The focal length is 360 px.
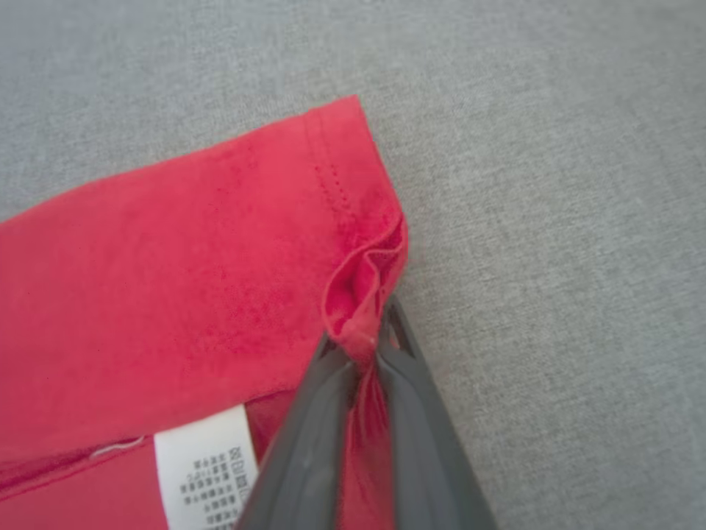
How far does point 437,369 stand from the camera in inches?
3.98

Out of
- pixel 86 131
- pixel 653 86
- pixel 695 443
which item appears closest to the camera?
pixel 695 443

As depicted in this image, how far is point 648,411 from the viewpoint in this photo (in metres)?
0.091

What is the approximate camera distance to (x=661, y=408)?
0.091 metres

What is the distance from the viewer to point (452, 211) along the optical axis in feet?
0.381

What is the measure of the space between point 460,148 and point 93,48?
16.7cm

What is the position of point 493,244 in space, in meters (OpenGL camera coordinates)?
(0.044, 0.007, -0.111)

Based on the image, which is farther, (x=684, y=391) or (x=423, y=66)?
(x=423, y=66)

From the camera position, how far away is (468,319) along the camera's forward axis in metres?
0.105

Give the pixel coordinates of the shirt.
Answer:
(129, 294)

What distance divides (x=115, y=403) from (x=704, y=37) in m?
0.245

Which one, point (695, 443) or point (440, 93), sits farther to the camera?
point (440, 93)

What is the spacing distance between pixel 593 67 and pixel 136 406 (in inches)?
7.49

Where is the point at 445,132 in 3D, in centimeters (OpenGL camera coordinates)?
(3.2, 4.6, -12.6)

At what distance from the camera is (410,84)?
0.445 ft

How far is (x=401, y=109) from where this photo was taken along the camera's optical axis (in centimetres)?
13.2

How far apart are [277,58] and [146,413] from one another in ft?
0.440

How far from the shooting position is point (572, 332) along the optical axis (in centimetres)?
10.0
